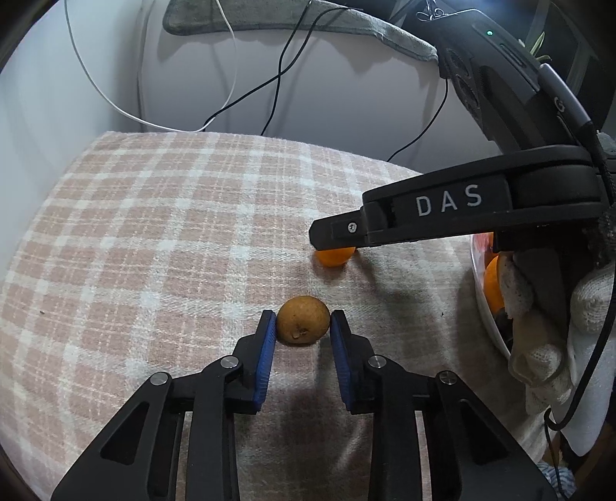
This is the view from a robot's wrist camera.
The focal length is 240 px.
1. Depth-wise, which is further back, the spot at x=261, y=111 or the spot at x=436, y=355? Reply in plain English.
In this photo, of the spot at x=261, y=111 and the spot at x=436, y=355, the more distant one is the spot at x=261, y=111.
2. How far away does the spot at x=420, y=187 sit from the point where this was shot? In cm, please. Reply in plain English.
The distance between the lens and the spot at x=420, y=187 is 6.0 cm.
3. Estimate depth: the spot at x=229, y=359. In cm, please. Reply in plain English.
From the lens, the spot at x=229, y=359 is about 7.9 cm away.
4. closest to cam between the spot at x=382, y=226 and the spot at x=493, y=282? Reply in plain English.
Of the spot at x=382, y=226 and the spot at x=493, y=282, nearest the camera position is the spot at x=382, y=226.
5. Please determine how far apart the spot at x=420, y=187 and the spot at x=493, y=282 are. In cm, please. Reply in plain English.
The distance of the spot at x=420, y=187 from the spot at x=493, y=282 is about 15.8 cm.
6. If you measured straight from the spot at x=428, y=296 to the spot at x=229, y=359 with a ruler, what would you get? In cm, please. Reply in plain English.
The real-world distance between the spot at x=428, y=296 and the spot at x=229, y=359 is approximately 15.1 cm.
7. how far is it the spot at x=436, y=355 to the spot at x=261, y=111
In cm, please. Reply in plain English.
Measured in 3D, the distance from the spot at x=436, y=355 to the spot at x=261, y=111 is 40.9 cm.
